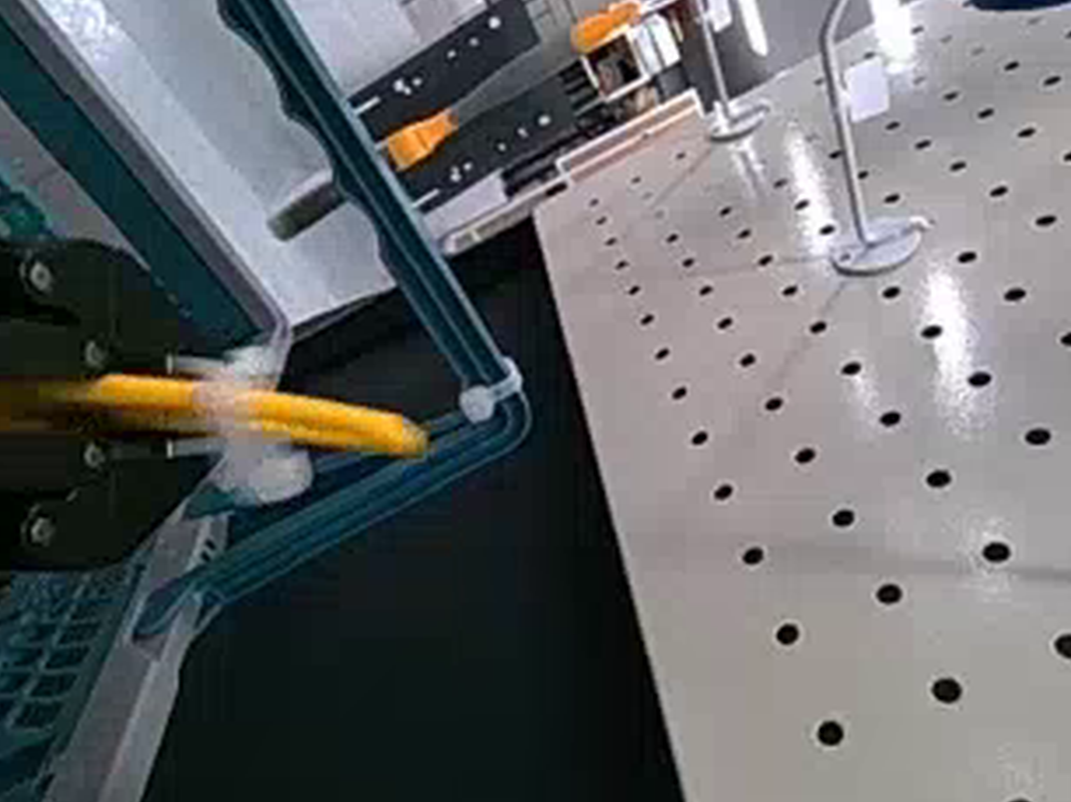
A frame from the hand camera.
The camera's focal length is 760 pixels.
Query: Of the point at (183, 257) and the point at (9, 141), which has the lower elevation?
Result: point at (183, 257)
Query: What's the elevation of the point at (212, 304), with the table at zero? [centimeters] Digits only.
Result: 10.0
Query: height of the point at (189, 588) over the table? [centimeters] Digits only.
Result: 8.1
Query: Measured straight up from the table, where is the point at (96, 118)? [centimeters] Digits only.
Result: 18.2
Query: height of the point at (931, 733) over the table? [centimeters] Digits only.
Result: 0.0
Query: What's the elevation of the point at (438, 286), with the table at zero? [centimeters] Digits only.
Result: 11.9
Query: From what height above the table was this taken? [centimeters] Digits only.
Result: 19.2
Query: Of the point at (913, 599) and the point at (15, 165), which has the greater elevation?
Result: point at (15, 165)
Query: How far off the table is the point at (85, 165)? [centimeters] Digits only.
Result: 17.1
